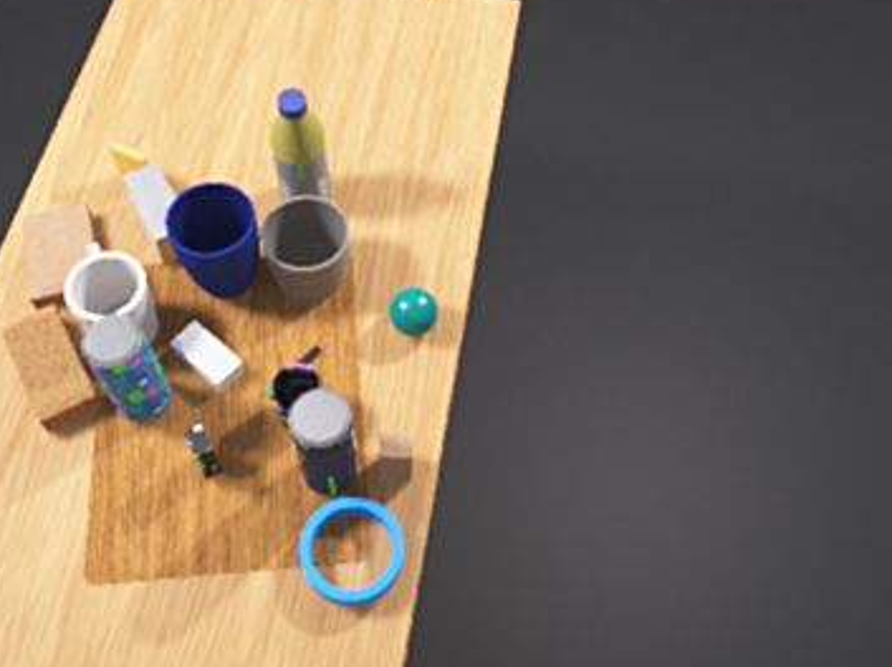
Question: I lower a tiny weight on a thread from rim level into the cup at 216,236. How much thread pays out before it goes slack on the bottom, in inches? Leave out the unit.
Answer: 4.1

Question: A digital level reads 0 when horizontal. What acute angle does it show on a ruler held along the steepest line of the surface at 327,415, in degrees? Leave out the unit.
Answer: 0

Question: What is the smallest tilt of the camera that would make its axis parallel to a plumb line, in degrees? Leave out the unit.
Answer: 28

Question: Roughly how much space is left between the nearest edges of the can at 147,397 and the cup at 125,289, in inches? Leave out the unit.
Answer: 0.8

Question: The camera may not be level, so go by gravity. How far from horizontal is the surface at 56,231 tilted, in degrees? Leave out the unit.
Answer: 0

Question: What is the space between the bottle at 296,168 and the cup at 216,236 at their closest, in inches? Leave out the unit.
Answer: 2.2

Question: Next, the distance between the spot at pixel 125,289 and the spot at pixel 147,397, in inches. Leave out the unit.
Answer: 5.5

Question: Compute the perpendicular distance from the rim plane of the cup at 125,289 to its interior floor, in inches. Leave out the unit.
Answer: 3.1

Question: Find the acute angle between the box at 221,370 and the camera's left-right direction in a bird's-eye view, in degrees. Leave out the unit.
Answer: 41

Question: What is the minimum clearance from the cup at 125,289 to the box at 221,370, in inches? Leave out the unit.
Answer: 1.0

